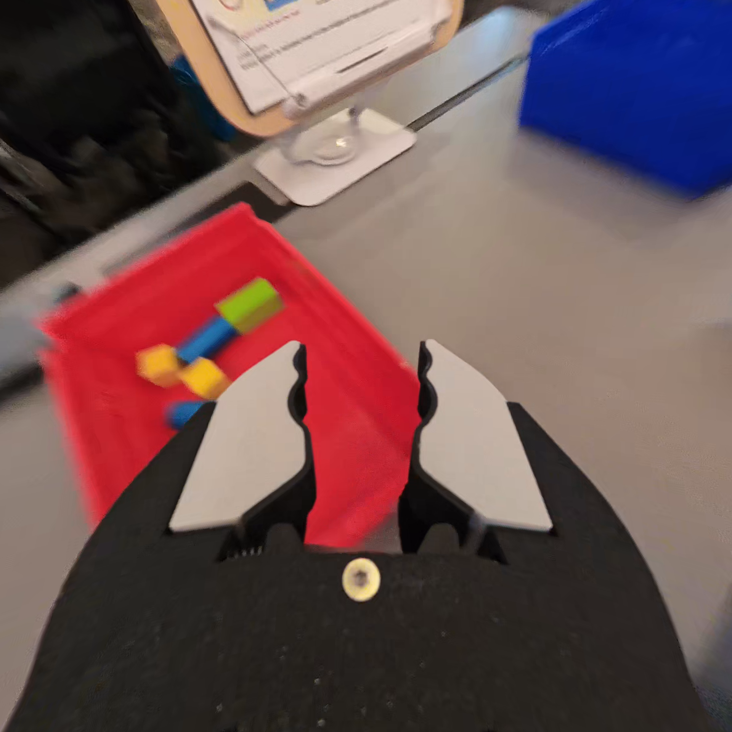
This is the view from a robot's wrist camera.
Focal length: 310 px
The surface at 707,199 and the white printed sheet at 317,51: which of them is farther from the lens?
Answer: The surface at 707,199
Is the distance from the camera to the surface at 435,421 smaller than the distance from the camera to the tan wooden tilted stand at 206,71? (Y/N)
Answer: Y
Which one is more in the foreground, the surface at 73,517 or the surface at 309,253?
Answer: The surface at 73,517
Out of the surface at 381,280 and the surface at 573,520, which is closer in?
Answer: The surface at 573,520
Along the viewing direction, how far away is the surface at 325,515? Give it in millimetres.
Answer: 267mm
